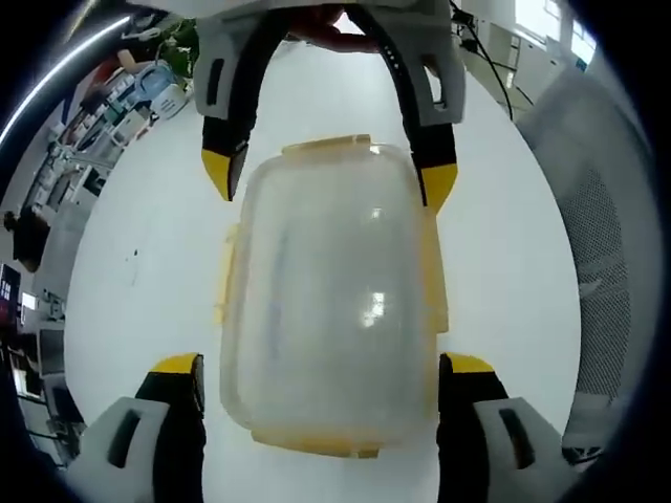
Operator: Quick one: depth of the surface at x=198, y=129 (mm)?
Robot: The camera is 349 millimeters from the surface at x=198, y=129.
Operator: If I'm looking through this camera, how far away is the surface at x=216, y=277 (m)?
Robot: Maybe 0.203 meters.
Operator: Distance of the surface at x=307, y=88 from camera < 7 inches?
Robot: no
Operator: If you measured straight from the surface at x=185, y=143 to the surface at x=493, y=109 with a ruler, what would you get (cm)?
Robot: 57.0 centimeters
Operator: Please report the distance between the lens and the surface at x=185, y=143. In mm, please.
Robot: Approximately 343 millimeters.
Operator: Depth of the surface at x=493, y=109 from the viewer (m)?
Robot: It's roughly 0.221 meters from the lens.
